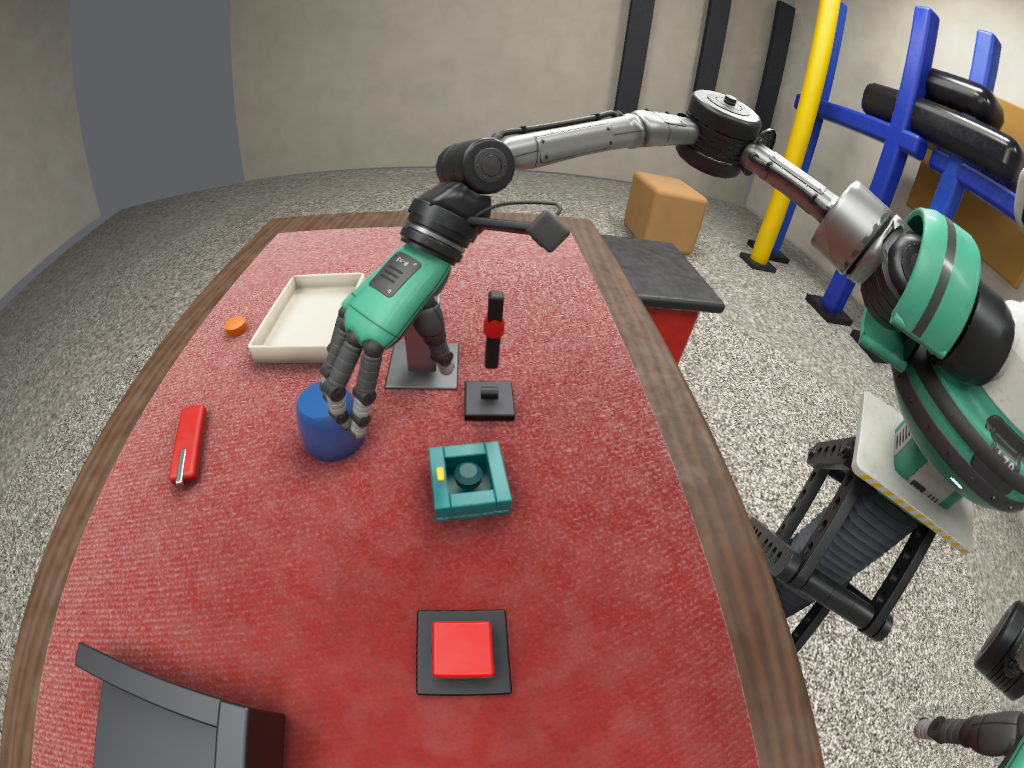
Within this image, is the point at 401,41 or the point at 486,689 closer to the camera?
the point at 486,689

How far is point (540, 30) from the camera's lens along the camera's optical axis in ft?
11.808

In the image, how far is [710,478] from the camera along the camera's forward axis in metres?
0.531

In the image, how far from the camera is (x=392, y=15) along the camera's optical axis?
3.307m

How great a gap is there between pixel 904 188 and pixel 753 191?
2674mm

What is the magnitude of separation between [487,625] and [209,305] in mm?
858

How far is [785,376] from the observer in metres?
2.145

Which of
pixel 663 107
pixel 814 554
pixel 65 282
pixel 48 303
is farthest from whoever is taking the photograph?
pixel 663 107

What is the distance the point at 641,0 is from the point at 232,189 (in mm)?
5522

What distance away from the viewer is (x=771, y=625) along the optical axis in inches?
14.53

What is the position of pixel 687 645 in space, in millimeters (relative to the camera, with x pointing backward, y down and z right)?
(-353, 277, 186)

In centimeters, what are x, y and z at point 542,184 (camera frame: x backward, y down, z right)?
(-437.8, -228.1, 34.9)

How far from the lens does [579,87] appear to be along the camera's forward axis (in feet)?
13.523

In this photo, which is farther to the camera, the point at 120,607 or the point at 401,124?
the point at 401,124

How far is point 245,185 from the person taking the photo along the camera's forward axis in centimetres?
424.1

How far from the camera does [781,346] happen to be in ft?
7.828

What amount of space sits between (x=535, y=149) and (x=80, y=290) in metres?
4.594

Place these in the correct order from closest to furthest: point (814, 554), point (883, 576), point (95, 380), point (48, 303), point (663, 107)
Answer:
point (814, 554)
point (883, 576)
point (95, 380)
point (48, 303)
point (663, 107)

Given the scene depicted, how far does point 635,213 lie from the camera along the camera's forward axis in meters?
3.286

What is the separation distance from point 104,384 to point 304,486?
94.41 inches

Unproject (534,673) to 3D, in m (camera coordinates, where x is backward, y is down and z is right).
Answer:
(-0.332, 0.278, 0.022)

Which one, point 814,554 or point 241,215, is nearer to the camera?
point 814,554

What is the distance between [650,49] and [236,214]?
5.138 metres
